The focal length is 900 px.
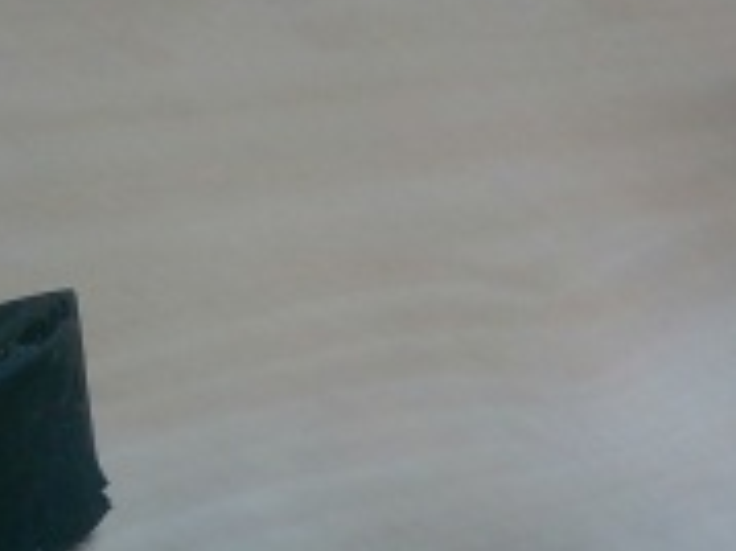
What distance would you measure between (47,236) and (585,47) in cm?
16.0

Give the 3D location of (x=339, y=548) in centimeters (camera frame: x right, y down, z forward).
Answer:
(-0.4, 4.5, 14.6)

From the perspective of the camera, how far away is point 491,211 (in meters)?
0.21

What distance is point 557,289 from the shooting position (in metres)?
0.19

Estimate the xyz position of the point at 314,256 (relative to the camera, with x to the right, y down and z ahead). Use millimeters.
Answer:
(-11, -4, 196)

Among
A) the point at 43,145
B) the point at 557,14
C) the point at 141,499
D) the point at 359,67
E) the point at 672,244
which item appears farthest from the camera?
the point at 557,14

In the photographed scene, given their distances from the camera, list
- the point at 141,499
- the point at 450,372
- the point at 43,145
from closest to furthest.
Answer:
the point at 141,499, the point at 450,372, the point at 43,145

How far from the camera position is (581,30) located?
27.2cm

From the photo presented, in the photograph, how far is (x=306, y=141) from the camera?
0.23m

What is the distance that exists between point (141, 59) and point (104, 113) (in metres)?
0.03

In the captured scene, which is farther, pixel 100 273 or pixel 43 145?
pixel 43 145

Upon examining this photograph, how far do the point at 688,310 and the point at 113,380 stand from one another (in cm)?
11.8

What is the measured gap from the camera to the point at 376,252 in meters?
0.20

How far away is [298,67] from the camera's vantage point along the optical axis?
0.25 meters

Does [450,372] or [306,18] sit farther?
[306,18]

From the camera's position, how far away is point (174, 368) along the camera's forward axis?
6.84 inches

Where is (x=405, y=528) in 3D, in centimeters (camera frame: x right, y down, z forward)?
(0.6, 4.3, 14.9)

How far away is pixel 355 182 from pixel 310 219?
17mm

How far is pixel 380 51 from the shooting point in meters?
0.26

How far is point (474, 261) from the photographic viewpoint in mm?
196

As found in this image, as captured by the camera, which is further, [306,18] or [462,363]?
[306,18]

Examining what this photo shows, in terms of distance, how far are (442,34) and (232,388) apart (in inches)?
5.60

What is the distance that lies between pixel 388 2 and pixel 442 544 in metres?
0.19
